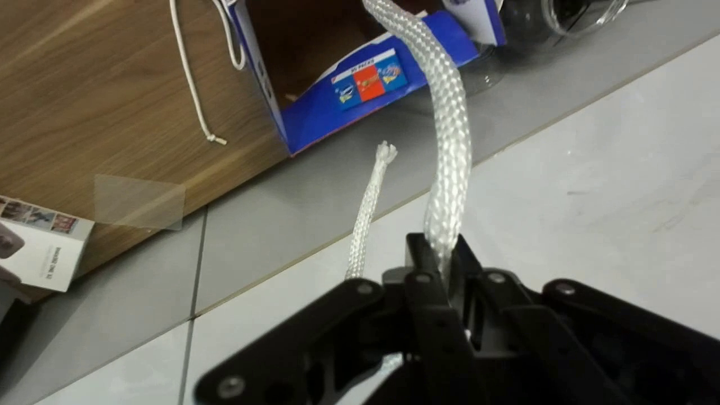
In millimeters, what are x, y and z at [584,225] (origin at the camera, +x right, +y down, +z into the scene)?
(213, 20, 395)

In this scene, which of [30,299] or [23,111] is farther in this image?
[30,299]

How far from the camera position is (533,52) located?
65.0 cm

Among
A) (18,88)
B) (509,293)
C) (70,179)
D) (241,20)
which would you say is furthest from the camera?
(70,179)

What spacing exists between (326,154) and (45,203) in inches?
18.15

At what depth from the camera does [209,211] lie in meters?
0.768

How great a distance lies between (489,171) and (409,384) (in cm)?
45.7

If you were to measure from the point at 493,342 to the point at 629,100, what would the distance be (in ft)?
1.664

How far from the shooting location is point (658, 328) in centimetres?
10.3

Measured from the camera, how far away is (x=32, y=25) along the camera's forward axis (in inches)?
21.29

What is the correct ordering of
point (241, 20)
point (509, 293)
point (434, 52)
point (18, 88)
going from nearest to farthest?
point (509, 293), point (434, 52), point (241, 20), point (18, 88)

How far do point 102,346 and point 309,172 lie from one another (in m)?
0.407

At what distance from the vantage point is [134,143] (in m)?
0.652

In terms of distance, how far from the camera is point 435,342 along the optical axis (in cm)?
9.1

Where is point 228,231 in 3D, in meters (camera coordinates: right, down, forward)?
(-0.223, 0.045, 0.690)

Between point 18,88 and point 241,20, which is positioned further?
point 18,88

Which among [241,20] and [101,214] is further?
[101,214]

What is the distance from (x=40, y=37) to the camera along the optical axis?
21.65 inches

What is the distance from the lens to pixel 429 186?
545 millimetres

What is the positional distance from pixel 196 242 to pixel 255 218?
120 mm

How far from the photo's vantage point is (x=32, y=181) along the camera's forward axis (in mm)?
646

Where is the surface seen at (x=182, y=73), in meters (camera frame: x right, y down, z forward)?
(-0.266, -0.195, 0.614)

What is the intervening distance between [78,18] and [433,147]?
51.2cm
